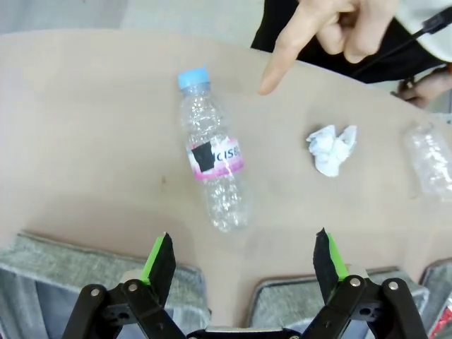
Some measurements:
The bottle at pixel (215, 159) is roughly 5.1 centimeters across.
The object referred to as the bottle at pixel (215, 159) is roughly 17.6 centimeters long.
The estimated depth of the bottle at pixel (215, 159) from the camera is 24.2 centimeters.
